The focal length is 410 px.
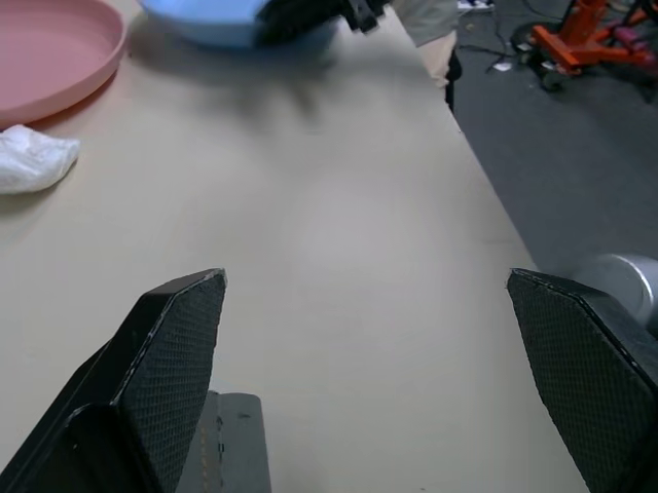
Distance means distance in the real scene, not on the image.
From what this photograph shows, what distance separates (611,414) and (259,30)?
33.7 centimetres

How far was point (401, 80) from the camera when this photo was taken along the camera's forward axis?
33.0cm

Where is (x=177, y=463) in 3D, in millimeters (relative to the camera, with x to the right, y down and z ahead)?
(-26, 37, 69)

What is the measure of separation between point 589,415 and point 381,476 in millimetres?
110

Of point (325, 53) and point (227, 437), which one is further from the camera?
point (325, 53)

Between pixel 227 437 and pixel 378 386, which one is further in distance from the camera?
pixel 378 386

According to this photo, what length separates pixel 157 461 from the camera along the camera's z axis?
63 millimetres

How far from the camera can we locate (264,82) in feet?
1.05

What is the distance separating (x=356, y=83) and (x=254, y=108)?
85mm

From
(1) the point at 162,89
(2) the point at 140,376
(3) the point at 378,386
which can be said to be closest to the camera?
(2) the point at 140,376

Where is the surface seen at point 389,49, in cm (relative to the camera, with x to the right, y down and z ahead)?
(5.2, -17.4, 35.8)

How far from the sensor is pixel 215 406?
148 millimetres

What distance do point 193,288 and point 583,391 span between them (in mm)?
76

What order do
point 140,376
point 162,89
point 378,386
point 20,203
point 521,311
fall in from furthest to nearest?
point 162,89 → point 20,203 → point 378,386 → point 521,311 → point 140,376

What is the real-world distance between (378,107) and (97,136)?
0.20 metres

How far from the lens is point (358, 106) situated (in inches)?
12.06

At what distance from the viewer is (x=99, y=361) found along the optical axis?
62 mm

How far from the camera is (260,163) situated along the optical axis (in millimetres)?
266

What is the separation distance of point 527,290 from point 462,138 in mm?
222

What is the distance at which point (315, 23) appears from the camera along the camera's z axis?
31.6 cm

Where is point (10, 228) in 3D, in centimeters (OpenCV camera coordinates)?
(-18.3, -1.0, 23.0)

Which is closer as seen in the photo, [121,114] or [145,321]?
[145,321]

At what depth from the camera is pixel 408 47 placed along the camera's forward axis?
362mm
